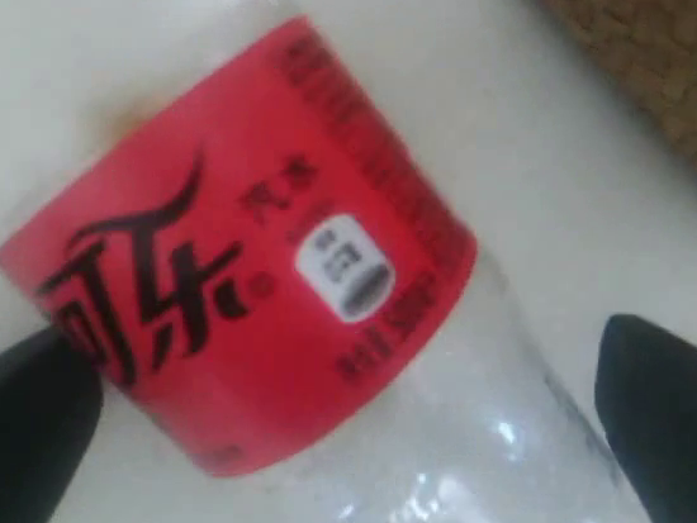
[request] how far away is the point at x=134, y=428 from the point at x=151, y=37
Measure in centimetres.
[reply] 8.1 centimeters
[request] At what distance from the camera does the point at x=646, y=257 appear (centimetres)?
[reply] 17.3 centimeters
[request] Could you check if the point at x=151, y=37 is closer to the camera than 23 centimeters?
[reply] yep
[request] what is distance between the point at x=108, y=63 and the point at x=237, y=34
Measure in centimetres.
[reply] 2.7 centimeters
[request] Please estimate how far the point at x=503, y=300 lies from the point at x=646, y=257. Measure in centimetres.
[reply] 4.8 centimeters
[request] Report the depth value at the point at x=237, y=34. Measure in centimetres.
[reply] 13.5 centimeters
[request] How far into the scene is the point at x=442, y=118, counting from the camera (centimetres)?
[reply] 15.4 centimeters
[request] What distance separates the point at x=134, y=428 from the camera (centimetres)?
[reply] 13.0 centimeters
